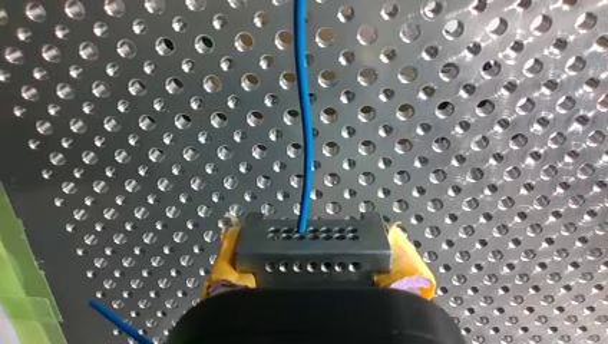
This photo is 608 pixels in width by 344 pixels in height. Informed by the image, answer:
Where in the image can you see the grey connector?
(313, 244)

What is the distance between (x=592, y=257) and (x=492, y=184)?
0.090 metres

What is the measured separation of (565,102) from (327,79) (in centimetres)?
12.3

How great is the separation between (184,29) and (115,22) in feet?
0.110

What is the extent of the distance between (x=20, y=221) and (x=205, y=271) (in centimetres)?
12.2

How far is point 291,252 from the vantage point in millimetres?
111

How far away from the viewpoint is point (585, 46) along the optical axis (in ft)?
0.676

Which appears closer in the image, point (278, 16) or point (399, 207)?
point (278, 16)

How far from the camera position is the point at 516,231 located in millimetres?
265

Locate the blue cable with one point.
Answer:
(306, 129)

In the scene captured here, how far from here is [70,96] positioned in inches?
9.19

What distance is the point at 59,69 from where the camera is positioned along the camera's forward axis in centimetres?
22.5

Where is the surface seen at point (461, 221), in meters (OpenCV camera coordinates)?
(0.094, 0.023, 0.263)

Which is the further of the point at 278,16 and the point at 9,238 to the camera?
the point at 9,238

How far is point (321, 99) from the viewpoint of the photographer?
0.227 meters

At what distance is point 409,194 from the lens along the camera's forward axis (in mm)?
255

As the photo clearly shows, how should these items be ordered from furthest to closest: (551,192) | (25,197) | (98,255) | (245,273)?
(98,255), (25,197), (551,192), (245,273)

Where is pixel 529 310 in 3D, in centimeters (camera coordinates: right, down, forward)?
(15.7, 8.8, 30.3)

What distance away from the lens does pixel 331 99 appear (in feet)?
0.742
